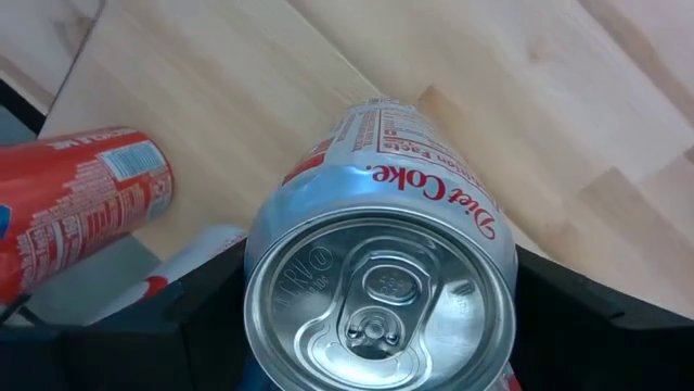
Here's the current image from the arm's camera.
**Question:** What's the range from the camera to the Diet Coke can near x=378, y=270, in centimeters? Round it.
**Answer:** Roughly 7 centimeters

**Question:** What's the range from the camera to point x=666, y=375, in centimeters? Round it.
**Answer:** Roughly 5 centimeters

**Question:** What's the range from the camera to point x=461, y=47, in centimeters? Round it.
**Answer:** Roughly 22 centimeters

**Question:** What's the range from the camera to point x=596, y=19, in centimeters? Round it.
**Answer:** Roughly 21 centimeters

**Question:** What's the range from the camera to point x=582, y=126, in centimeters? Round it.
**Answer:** Roughly 23 centimeters

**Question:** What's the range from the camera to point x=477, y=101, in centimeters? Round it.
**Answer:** Roughly 23 centimeters

